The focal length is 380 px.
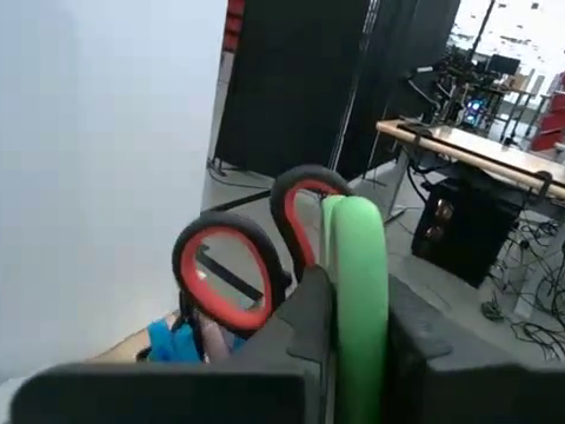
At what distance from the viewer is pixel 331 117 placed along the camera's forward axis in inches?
101.26

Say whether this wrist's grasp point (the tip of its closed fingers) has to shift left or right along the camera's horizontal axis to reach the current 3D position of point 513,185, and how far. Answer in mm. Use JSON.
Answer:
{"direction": "right", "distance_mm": 1217}

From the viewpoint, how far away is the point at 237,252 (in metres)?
1.98

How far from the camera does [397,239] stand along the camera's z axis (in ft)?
8.09

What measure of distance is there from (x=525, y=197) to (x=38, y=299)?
7.291 ft

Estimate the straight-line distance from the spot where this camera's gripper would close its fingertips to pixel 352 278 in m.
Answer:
0.03

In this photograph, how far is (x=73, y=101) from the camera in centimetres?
18.8

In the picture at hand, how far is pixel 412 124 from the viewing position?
2.27m

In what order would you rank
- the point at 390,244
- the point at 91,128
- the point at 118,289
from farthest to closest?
the point at 390,244 > the point at 118,289 > the point at 91,128

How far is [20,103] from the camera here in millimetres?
170

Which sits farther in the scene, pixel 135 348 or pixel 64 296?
pixel 135 348

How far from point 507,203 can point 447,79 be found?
0.92 metres

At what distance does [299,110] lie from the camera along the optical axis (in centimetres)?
263.3

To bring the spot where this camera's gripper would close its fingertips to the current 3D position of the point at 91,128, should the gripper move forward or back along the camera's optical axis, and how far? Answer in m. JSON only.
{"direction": "forward", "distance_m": 0.092}

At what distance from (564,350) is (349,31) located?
2102 mm

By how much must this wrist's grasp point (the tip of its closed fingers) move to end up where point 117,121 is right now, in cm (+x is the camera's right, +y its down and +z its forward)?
(-10.7, -6.8, 10.3)

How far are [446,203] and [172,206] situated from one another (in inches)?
84.42

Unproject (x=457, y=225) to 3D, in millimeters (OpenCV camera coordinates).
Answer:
(1015, 79, 2142)

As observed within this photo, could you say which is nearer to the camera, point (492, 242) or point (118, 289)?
point (118, 289)

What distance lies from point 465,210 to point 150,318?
212.9cm

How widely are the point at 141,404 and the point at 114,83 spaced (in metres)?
0.20

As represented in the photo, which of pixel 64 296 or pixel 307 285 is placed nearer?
pixel 307 285

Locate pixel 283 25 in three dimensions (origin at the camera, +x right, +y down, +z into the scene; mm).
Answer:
(7, -1198, 2449)

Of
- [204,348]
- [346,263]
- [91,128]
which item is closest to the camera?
[346,263]

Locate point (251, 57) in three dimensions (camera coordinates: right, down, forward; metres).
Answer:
(-0.208, -1.052, 2.608)

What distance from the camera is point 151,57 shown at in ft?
0.69

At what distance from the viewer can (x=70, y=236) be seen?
0.22m
